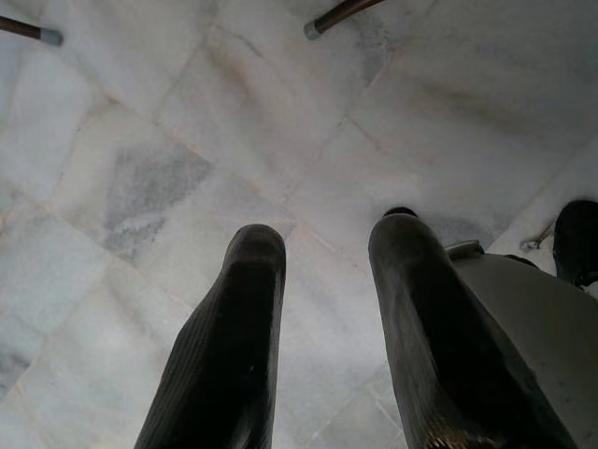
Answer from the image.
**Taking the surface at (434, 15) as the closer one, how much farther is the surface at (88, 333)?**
14.2 centimeters

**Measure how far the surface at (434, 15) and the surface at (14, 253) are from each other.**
89.0 centimeters

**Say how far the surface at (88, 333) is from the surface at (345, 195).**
57.1 centimeters

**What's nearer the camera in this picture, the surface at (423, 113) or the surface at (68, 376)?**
the surface at (423, 113)

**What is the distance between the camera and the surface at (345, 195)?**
64.1 centimeters

